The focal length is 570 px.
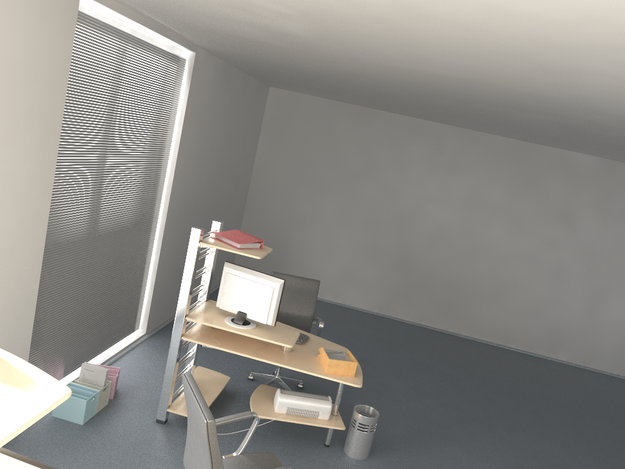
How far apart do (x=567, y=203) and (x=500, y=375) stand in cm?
268

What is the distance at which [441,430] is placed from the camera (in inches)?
209

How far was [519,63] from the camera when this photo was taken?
299 cm

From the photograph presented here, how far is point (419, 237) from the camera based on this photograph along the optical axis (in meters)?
8.43

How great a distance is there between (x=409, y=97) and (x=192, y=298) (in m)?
3.65

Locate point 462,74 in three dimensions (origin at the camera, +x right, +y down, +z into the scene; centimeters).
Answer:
(98, -104, 371)

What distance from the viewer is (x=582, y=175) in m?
7.97

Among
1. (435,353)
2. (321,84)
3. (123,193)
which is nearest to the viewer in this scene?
(123,193)

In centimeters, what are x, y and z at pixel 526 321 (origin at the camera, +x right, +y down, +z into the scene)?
(316, 128, 835)

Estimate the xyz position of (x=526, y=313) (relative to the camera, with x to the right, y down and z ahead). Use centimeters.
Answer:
(315, 117, 834)

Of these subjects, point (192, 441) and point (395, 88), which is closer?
point (192, 441)

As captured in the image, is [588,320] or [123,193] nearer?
[123,193]

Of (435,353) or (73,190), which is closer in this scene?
(73,190)

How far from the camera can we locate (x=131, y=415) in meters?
4.41

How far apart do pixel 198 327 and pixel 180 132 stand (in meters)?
2.07

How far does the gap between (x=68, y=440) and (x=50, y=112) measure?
2.22m

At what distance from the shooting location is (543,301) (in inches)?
326

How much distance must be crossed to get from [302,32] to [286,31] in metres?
0.16

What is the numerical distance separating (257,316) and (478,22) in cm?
271

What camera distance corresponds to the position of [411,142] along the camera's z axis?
326 inches

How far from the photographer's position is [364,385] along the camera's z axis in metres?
5.96

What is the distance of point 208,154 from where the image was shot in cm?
650

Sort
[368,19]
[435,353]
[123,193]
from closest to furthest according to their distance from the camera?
[368,19]
[123,193]
[435,353]
